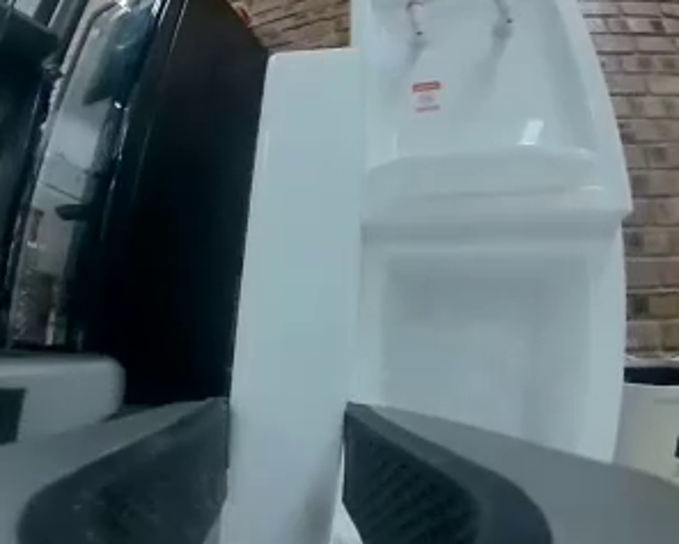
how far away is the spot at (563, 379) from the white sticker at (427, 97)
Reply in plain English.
About 34cm.
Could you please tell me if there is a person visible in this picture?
No, there is no person visible in the picture.
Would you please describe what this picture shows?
A gripper's two dark-padded fingers are in front of a glossy white appliance that looks like a water dispenser, with a black object to its left and a brick wall behind.
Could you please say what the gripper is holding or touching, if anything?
Nothing that can be clearly seen.
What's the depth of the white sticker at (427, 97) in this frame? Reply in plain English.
39cm.
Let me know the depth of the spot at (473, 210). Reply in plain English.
The camera is 33cm from the spot at (473, 210).
